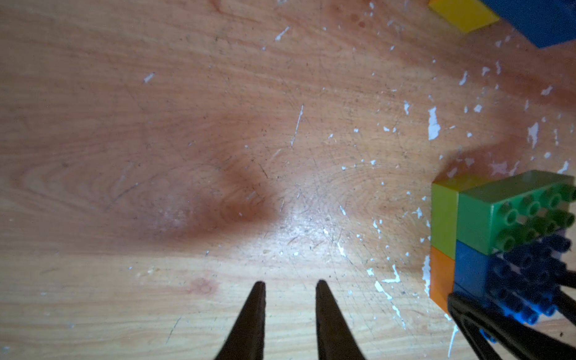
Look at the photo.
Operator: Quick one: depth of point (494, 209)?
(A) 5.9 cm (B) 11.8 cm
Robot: B
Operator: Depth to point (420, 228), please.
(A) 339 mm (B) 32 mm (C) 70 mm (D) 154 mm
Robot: D
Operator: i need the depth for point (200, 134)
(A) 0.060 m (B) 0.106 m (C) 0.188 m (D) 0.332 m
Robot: B
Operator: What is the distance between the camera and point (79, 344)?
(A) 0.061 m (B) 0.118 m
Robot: B
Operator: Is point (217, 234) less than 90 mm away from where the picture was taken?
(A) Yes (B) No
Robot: B
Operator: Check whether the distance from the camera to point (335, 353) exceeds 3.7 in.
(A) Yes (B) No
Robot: B
